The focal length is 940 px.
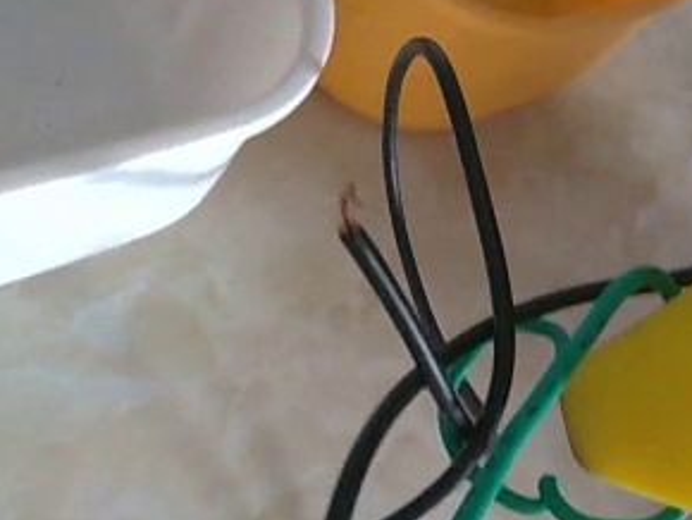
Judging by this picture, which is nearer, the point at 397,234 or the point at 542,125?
the point at 397,234

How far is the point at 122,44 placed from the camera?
27.1 cm

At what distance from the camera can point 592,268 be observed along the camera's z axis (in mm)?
308

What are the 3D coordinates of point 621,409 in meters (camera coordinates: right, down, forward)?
(0.037, 0.020, 0.122)

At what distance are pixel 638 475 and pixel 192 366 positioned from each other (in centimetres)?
13.7

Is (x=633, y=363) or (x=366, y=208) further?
(x=366, y=208)

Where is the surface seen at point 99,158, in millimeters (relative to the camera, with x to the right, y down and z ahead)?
(-45, -18, 175)

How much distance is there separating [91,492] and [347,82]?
0.138 metres

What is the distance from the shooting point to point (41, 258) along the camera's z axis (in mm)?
213

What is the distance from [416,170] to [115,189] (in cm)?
12.9

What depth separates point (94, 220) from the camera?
0.203 m

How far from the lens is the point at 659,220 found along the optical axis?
33.4 centimetres

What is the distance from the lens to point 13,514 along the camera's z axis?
0.201m

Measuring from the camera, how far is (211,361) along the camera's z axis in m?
0.237

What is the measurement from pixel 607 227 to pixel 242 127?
0.170m

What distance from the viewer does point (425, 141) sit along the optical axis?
306mm

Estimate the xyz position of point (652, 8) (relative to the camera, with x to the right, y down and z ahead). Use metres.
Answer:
(0.093, -0.076, 0.283)

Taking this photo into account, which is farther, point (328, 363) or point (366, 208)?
point (366, 208)

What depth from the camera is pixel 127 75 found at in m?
0.267

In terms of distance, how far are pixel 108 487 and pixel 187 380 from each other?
0.108 ft

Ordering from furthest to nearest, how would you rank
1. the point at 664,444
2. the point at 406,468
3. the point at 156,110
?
1. the point at 156,110
2. the point at 406,468
3. the point at 664,444

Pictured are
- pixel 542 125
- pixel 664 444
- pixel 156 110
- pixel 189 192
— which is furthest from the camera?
pixel 542 125

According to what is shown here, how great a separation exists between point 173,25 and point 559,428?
16.0cm
